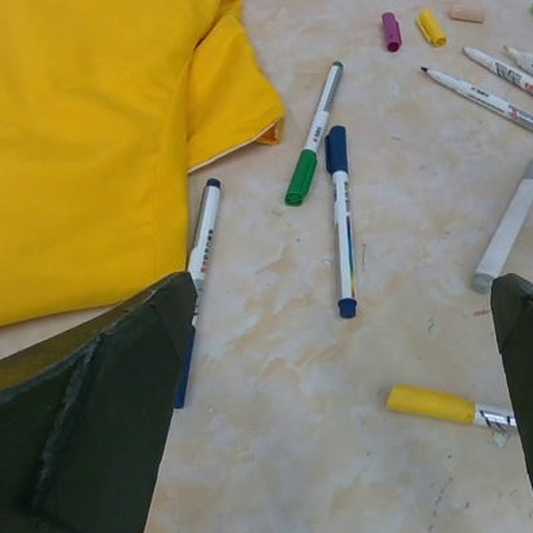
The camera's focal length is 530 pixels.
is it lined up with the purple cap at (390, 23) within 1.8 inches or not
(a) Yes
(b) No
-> b
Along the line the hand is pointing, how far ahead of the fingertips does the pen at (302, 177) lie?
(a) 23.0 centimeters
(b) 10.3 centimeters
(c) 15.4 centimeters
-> c
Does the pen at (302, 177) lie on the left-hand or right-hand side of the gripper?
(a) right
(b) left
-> b
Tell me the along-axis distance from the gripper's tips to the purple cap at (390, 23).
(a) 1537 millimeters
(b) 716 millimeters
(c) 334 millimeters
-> c
